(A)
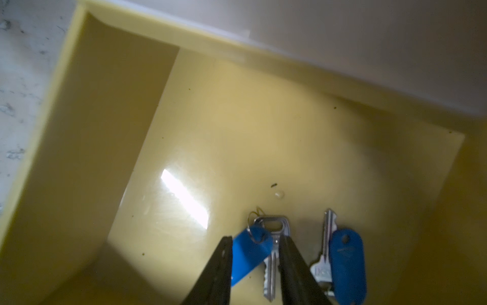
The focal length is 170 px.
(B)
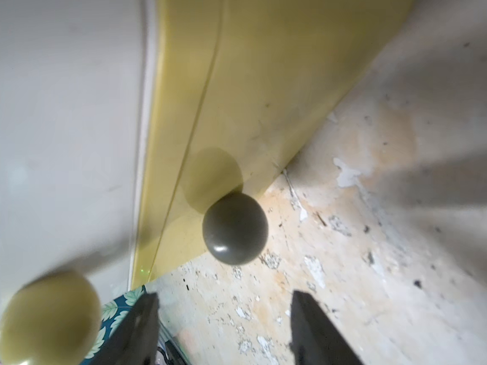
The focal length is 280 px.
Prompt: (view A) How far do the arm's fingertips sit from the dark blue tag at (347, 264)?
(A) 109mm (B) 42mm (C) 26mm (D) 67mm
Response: D

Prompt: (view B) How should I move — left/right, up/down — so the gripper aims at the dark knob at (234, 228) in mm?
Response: 7mm right / 10mm up

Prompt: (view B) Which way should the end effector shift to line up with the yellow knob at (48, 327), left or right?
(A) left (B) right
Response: A

